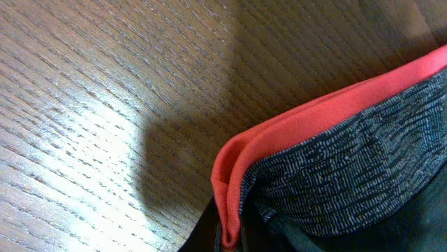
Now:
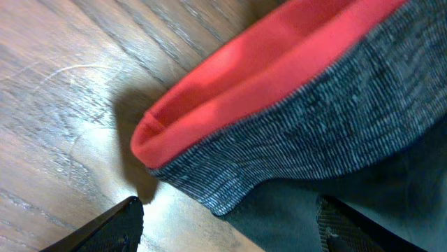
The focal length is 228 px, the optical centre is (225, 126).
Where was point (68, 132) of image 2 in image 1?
out of view
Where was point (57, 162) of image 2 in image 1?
out of view
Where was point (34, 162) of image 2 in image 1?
out of view
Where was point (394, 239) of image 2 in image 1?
on the gripper
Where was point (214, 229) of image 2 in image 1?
out of view
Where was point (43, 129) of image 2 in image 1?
out of view
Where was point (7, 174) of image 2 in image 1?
out of view
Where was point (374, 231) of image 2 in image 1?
on the gripper
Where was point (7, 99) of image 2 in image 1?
out of view
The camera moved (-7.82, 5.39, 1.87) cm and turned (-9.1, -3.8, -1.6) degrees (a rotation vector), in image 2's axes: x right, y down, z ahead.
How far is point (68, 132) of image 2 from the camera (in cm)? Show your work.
Match in image 1: out of view, so can't triangulate
Depth by eye ~ 8.7 cm
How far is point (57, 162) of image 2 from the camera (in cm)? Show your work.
Match in image 1: out of view, so can't triangulate
Depth by eye ~ 9.1 cm
